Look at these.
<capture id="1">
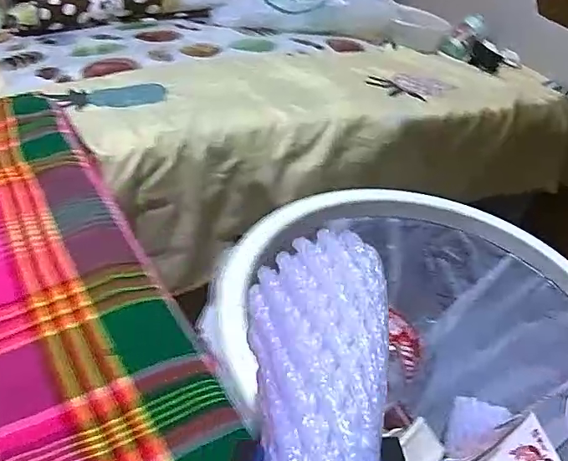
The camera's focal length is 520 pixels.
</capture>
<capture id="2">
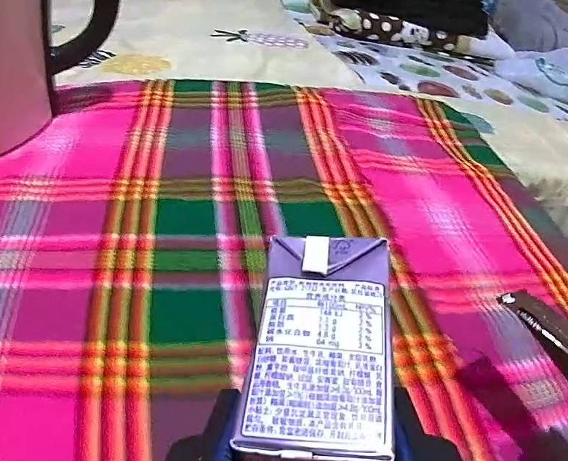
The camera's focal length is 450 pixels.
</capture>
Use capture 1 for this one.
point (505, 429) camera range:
255 mm
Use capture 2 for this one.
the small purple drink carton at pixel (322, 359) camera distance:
102 mm
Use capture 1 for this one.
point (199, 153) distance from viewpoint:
573 mm
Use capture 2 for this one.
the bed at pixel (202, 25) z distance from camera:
901 mm
